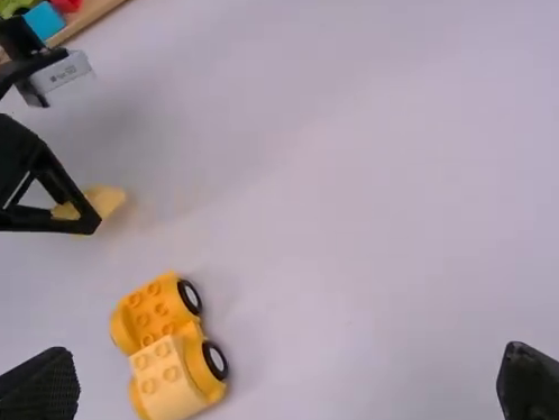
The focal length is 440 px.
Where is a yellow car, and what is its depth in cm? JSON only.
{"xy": [172, 355], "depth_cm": 27.4}
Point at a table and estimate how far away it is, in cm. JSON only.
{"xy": [372, 192], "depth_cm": 31.9}
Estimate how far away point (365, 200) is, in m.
0.32
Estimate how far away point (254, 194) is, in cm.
34.3
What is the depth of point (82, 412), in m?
0.32
